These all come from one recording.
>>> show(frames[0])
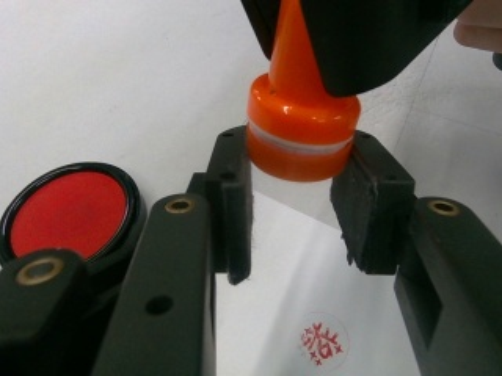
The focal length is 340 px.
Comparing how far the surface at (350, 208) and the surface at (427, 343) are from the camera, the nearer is the surface at (427, 343).
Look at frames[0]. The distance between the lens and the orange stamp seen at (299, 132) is 7.7 centimeters.
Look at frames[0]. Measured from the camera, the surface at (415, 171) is 18.9 centimeters away.
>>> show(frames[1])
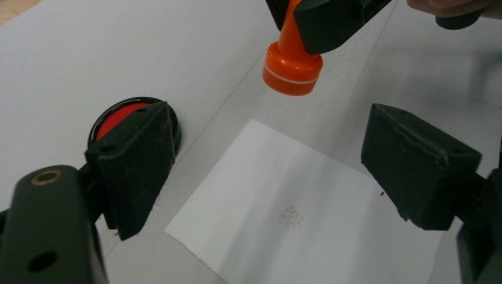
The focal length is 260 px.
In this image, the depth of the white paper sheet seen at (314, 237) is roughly 16.1 centimeters.
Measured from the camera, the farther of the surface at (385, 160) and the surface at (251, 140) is the surface at (251, 140).
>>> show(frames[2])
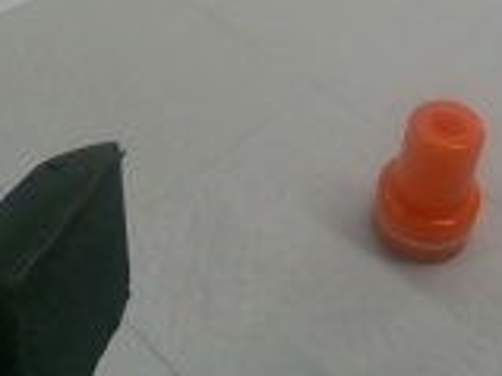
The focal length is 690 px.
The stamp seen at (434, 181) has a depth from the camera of 15.8 centimeters.
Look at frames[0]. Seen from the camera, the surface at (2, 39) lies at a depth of 29.1 centimeters.
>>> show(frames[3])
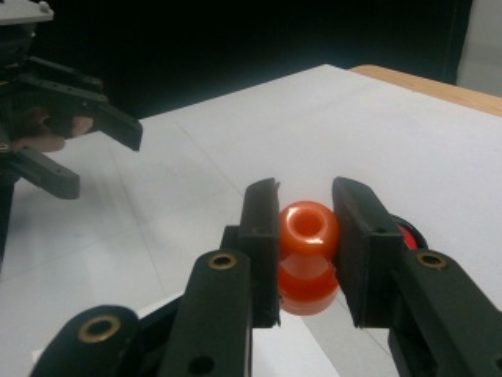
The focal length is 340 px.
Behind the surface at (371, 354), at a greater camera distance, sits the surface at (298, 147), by 19.7 centimeters.
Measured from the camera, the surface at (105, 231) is 30.5 centimeters away.
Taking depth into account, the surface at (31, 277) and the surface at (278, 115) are 31.5 centimeters apart.
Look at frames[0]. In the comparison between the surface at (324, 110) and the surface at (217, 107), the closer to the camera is the surface at (324, 110).
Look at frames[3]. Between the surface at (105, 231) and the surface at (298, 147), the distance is 20.9 centimeters.
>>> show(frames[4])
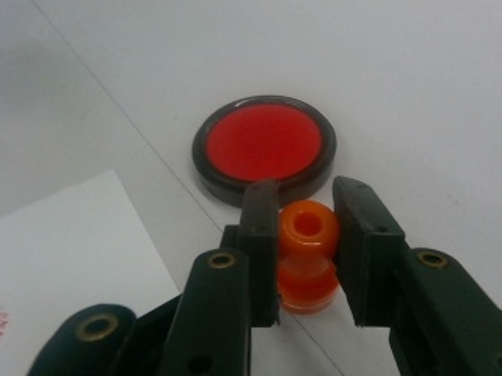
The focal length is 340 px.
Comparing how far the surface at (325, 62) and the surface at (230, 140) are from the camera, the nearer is the surface at (230, 140).
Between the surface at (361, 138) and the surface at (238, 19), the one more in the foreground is the surface at (361, 138).
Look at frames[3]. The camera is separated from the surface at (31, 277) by 27.2 centimeters.
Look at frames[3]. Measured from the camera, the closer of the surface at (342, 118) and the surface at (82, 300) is the surface at (82, 300).
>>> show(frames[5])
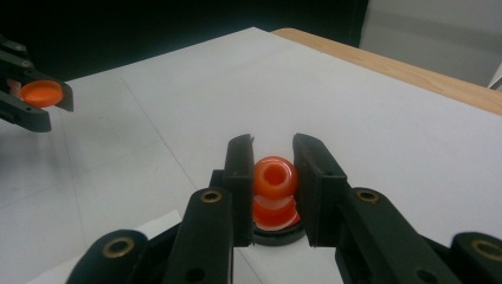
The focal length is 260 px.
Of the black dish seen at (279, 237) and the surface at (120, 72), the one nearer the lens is the black dish seen at (279, 237).
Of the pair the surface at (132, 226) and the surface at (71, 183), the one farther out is the surface at (71, 183).
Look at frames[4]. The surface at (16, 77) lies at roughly 25.1 centimeters from the camera.
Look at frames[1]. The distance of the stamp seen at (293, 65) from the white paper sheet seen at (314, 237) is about 10.8 centimeters.
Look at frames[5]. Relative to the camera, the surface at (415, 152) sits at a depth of 23.9 centimeters.
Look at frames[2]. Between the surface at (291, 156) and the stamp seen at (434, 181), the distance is 5.0 centimeters.
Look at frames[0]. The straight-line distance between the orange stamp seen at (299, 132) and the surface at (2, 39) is 32.4 centimeters.
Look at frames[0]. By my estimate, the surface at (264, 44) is 8.0 centimeters from the camera.
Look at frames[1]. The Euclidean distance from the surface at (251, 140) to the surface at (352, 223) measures 9.1 centimeters.
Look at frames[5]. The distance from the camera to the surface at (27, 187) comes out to 24.4 centimeters.
